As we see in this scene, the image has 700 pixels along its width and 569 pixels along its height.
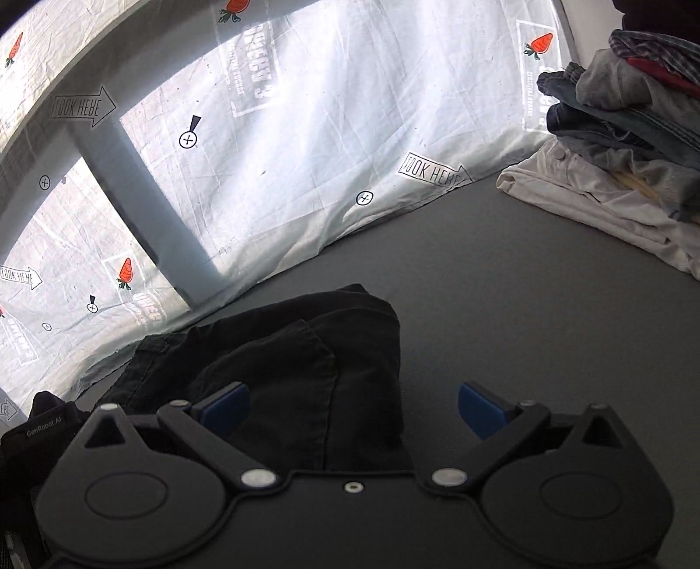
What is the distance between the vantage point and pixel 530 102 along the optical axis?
423 millimetres

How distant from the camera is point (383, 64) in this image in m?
0.36

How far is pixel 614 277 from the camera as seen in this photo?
0.24m

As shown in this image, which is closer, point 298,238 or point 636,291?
point 636,291

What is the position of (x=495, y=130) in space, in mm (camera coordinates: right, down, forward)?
(229, -291, 454)

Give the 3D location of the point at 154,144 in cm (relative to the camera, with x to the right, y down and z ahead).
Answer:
(-28.8, -22.8, 35.6)

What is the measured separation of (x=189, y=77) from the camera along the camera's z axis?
1.030 feet

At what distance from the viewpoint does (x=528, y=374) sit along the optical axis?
22.1cm

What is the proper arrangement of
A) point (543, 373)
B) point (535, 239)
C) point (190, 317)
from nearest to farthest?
point (543, 373) → point (535, 239) → point (190, 317)

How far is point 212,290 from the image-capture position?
1.710 feet

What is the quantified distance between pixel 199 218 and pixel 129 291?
0.20 meters

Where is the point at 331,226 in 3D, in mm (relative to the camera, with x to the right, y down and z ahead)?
(-39, -121, 486)

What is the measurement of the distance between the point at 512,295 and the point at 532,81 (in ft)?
1.35

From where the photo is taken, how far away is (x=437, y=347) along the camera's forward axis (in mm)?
277

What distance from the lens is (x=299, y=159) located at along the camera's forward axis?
1.409ft

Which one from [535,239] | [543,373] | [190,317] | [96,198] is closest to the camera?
[543,373]

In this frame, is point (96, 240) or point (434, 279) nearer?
point (434, 279)

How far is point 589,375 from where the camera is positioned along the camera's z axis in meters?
0.20

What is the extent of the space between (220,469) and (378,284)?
1.078 ft

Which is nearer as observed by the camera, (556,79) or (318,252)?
(556,79)

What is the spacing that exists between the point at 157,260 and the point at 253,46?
0.36 metres

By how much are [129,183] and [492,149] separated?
1.890 ft

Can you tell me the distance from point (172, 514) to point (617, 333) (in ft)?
0.96
